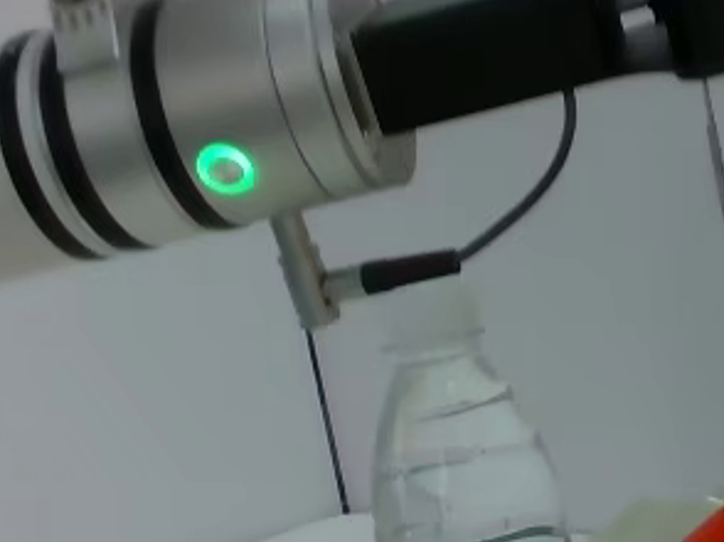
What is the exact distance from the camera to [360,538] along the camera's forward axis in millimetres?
928

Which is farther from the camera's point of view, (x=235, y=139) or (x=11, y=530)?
(x=11, y=530)

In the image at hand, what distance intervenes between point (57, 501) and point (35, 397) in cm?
6.4

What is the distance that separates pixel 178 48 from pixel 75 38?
2.6cm

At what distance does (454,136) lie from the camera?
85.2 cm

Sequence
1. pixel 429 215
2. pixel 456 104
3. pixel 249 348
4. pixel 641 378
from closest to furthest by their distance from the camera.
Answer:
pixel 456 104 < pixel 641 378 < pixel 429 215 < pixel 249 348

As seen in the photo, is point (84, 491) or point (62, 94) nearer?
point (62, 94)

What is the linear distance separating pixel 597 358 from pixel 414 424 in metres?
0.342

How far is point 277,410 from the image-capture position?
1005mm

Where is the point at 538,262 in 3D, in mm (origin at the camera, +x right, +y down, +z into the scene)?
(96, -5, 810)

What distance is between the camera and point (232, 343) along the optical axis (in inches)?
39.04

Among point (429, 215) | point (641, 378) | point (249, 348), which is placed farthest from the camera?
point (249, 348)

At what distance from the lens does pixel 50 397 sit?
0.929 meters

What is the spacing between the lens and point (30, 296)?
92.7cm

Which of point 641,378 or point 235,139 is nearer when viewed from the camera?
point 235,139

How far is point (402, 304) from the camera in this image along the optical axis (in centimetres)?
45.7

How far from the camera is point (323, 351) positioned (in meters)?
1.013

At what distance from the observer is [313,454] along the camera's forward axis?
101.6 cm

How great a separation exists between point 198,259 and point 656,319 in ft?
1.151

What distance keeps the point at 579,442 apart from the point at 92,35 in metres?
0.492

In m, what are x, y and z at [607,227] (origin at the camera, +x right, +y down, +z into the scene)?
(0.126, -0.022, 0.760)

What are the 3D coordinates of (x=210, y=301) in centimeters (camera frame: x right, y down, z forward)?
(-9.7, 2.0, 98.5)

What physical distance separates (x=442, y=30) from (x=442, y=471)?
0.152 meters
